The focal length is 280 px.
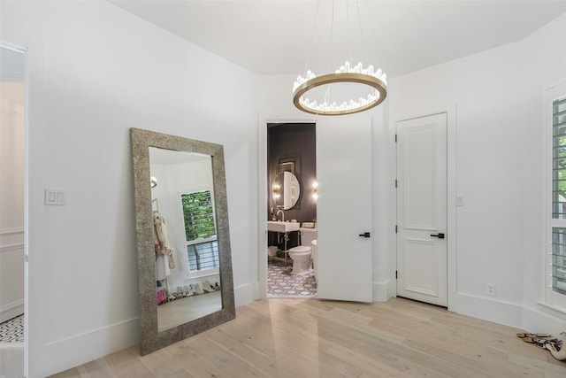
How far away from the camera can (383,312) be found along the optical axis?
3.37 metres

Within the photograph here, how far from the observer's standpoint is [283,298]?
12.5 feet

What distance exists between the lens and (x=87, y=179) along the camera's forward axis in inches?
92.7

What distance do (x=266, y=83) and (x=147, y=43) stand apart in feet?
5.16

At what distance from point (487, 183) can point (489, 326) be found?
155 cm

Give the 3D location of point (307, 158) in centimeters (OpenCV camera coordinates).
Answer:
(52, -66, 598)

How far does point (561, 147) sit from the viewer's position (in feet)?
8.77

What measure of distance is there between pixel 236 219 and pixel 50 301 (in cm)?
191

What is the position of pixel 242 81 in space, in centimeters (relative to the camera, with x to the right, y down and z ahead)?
(-53, -140, 369)

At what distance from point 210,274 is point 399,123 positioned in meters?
3.14

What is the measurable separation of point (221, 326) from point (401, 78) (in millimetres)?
3840

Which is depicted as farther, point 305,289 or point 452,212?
point 305,289

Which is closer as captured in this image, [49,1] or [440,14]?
[49,1]

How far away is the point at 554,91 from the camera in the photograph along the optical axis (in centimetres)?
271

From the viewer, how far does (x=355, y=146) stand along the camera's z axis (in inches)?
145

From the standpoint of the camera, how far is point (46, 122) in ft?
7.02

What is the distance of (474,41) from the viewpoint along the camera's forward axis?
303cm

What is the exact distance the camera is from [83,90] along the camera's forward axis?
233 centimetres

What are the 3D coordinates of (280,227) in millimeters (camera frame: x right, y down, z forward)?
(-44, 763, 5652)

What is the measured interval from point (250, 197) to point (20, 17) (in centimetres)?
265

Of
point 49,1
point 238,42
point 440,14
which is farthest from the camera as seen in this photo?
point 238,42

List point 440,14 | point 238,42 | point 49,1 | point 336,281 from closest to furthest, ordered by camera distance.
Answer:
point 49,1, point 440,14, point 238,42, point 336,281

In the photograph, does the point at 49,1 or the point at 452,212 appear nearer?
the point at 49,1
